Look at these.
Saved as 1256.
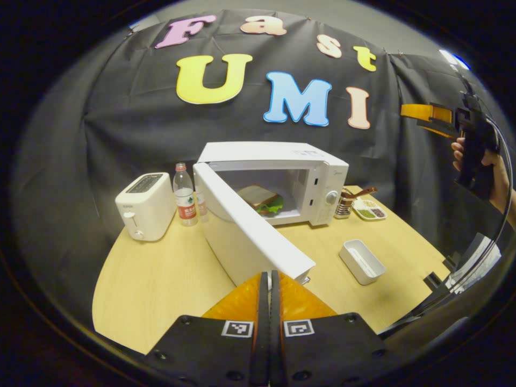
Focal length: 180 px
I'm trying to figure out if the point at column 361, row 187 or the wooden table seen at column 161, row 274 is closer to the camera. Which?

wooden table seen at column 161, row 274

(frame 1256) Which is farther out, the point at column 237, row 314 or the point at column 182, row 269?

point at column 182, row 269

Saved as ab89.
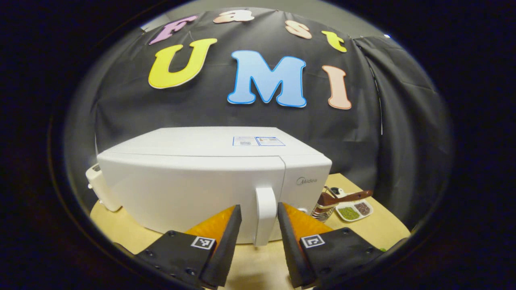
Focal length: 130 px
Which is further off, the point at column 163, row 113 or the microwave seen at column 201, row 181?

point at column 163, row 113

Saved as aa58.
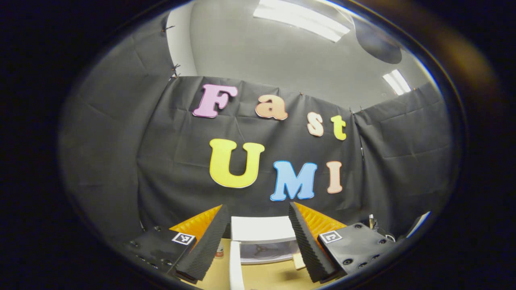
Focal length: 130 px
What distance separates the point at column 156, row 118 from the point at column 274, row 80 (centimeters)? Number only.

216.9

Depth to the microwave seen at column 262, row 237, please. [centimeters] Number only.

40.6

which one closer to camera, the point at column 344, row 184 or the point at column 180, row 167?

point at column 180, row 167

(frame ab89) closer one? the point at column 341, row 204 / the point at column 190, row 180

point at column 190, row 180

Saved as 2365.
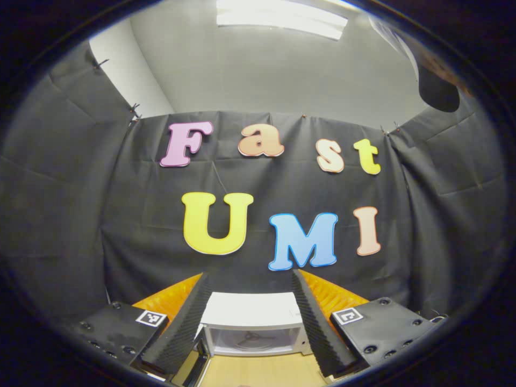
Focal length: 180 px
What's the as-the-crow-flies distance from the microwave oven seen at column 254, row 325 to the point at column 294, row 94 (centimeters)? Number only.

251.5

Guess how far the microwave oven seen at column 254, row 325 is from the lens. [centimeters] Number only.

35.4

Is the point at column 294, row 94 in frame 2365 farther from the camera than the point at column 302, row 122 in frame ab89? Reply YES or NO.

YES.

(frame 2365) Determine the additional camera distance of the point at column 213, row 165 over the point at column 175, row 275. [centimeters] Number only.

21.5

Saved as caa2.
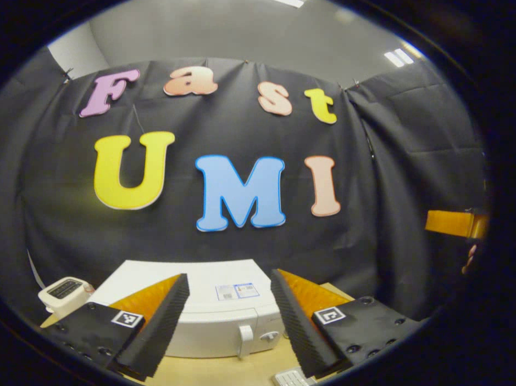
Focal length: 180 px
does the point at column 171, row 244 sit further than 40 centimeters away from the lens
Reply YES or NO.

YES.

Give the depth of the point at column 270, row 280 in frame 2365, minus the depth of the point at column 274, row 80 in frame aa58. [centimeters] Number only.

-141.7

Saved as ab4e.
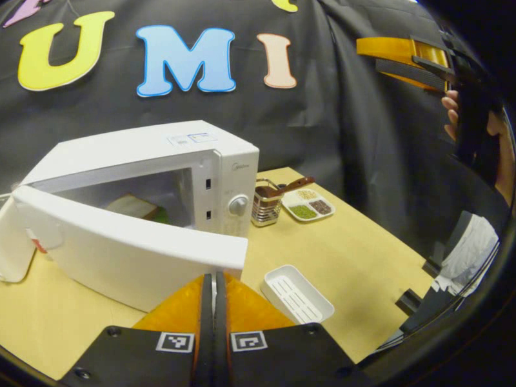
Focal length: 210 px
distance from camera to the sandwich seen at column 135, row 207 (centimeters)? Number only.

42.9

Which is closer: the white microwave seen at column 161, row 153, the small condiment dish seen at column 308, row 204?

white microwave

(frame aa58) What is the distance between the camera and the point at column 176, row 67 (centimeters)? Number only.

81.0

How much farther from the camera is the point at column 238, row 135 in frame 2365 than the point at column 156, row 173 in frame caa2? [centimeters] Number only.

39.3

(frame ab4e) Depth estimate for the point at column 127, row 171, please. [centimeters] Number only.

27.6

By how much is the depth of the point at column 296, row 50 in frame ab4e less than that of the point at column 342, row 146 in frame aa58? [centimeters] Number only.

32.5

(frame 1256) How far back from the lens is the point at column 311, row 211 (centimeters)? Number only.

59.1

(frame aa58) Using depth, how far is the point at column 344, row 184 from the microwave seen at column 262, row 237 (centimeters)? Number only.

91.1

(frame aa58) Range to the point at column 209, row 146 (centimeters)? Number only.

76.6

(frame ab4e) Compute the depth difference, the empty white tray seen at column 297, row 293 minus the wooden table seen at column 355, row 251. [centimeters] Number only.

-13.8

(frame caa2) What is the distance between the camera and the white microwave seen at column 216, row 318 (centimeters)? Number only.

23.3

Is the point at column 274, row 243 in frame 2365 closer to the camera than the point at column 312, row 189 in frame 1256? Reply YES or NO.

NO.

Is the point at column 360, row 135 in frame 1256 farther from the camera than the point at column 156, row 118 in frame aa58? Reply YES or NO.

YES.

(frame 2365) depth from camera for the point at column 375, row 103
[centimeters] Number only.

168.7

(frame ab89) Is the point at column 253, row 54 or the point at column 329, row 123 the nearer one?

point at column 253, row 54

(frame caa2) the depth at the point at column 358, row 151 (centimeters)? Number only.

86.8

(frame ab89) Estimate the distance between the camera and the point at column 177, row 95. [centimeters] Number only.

42.1

